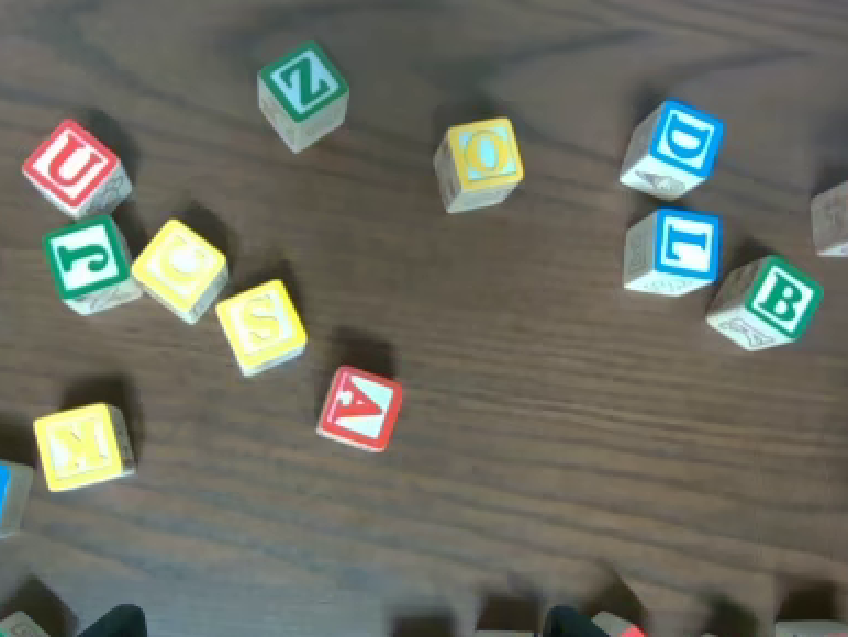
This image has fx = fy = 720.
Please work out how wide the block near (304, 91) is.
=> 36 mm
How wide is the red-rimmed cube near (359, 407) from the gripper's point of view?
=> 31 mm
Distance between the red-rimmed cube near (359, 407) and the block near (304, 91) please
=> 139 mm
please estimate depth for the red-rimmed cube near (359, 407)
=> 298 mm
